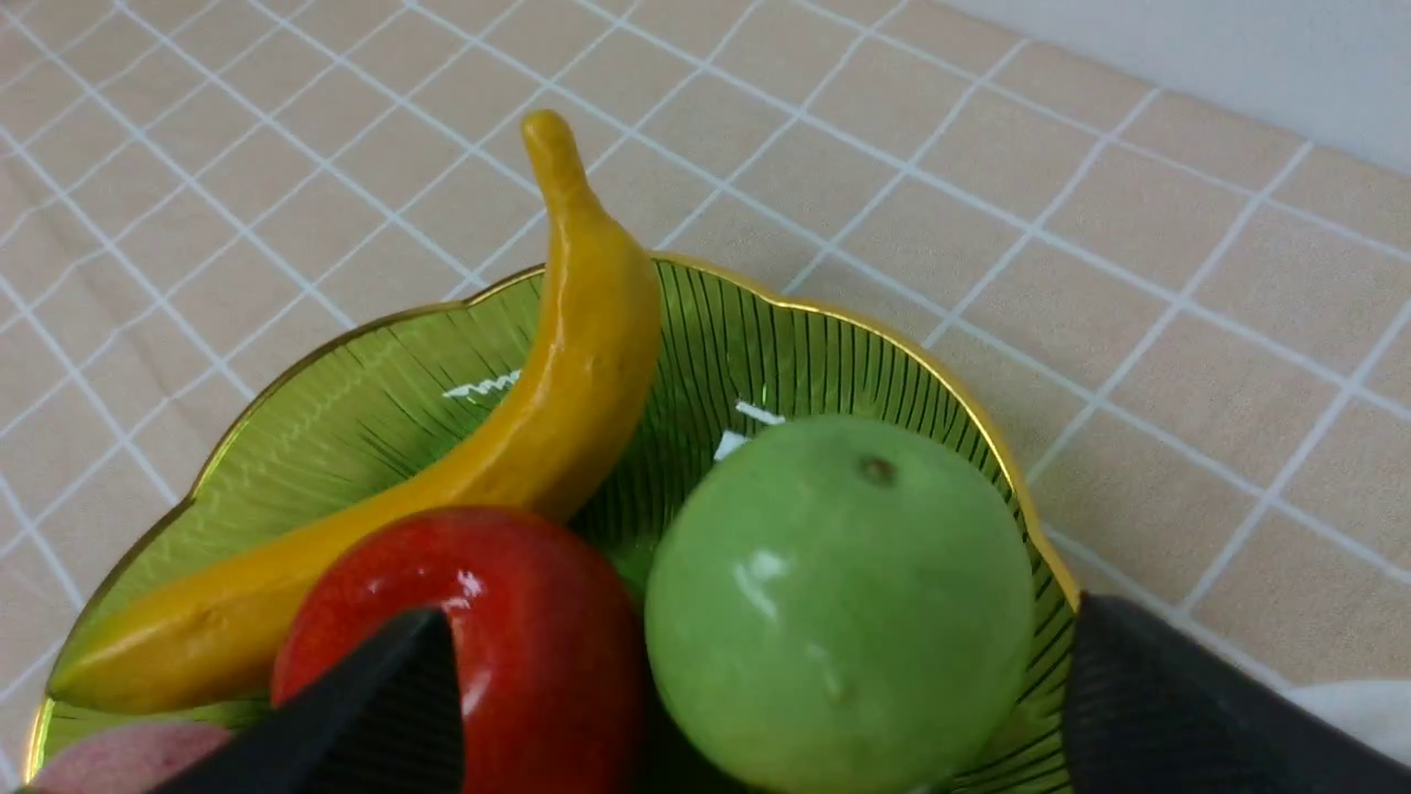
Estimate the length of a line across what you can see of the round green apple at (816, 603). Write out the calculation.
True size ≈ 7.9 cm
Opposite edges: (645, 603), (1034, 603)
Size in the image = 1034 − 645 = 389 px
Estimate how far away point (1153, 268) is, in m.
0.315
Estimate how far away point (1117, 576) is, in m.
0.265
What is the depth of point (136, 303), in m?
0.399
